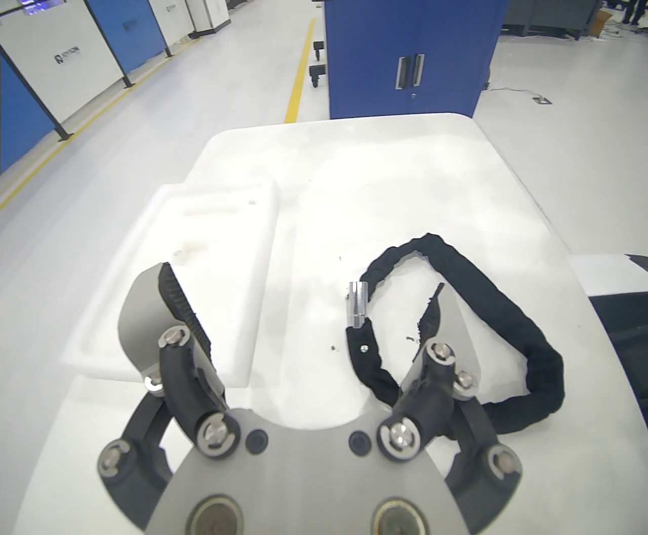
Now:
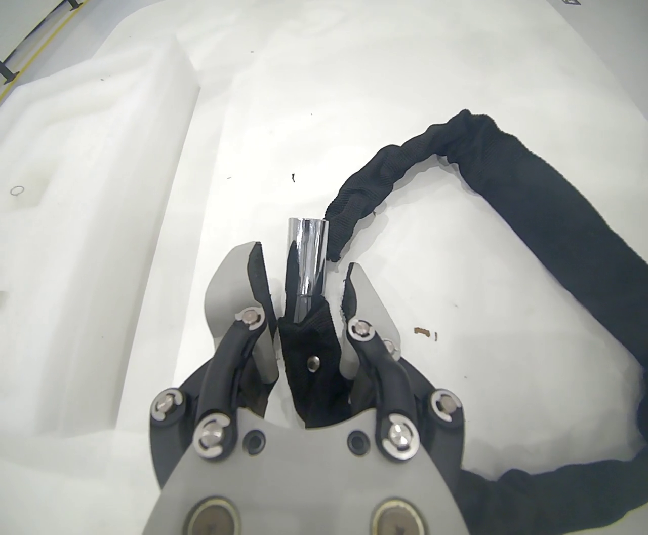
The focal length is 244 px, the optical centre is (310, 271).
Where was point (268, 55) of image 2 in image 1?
[320, 184]
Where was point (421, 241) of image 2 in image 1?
[408, 295]
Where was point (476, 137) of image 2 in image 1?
[434, 246]
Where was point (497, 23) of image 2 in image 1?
[456, 168]
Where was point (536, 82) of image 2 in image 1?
[475, 208]
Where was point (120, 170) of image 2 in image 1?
[252, 249]
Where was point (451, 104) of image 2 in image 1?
[425, 222]
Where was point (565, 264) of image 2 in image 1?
[479, 307]
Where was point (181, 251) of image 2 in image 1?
[280, 294]
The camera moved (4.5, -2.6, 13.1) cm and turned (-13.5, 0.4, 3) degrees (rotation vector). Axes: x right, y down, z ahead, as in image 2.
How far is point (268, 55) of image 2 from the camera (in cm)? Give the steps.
Same point in image 1: (320, 184)
Lens distortion: too large to triangulate
Estimated depth ≈ 22.3 cm
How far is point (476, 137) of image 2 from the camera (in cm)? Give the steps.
Same point in image 1: (434, 246)
Lens distortion: too large to triangulate
Estimated depth ≈ 13.3 cm
